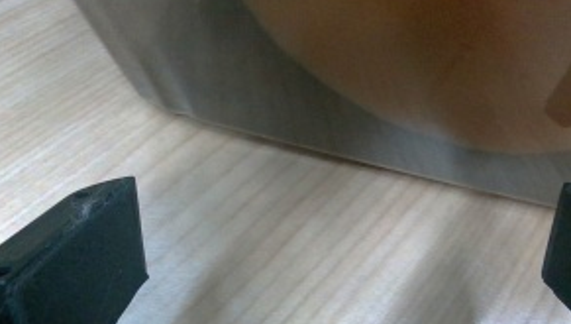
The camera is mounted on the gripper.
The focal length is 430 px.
(1) Is the surface at (487, 211) nearer the camera than the surface at (452, 124), or is it the reverse? Reply in plain English.
Solution: That would be the surface at (452, 124).
(2) the depth at the surface at (442, 252), in millimetres? Reply in plain English.
Solution: About 120 mm.
(3) Less than 85 mm from the camera: is that where the surface at (183, 75) is? (yes/no)
Solution: no
